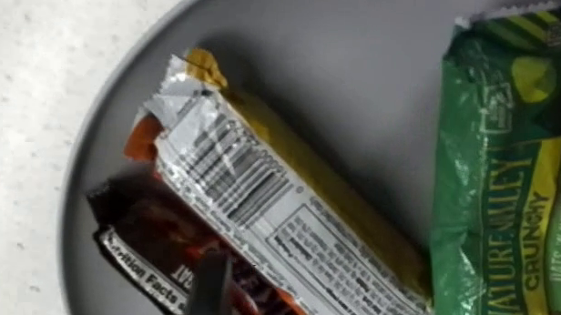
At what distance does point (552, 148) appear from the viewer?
18.1cm

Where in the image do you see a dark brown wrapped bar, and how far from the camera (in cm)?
(153,222), 22.1 cm

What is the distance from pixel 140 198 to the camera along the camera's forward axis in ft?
0.745

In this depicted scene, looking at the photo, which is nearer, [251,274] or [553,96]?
[553,96]

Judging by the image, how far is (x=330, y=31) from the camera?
0.695 feet

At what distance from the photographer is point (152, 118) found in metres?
0.217

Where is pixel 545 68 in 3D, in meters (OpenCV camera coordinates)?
(0.070, -0.023, 0.178)

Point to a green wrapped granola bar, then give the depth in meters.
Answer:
[504,199], 0.183 meters

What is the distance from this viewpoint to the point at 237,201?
0.208 metres

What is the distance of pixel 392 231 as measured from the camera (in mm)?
224

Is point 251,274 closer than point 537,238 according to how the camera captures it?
No

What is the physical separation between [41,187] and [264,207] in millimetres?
99

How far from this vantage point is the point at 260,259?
212 millimetres

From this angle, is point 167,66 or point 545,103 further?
point 167,66

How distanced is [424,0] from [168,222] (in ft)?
0.355

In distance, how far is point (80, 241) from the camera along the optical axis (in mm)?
256

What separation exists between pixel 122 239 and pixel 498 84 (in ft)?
0.409

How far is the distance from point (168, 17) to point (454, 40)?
88mm

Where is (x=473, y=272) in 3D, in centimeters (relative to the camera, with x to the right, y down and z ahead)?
(5.5, 3.3, 18.8)
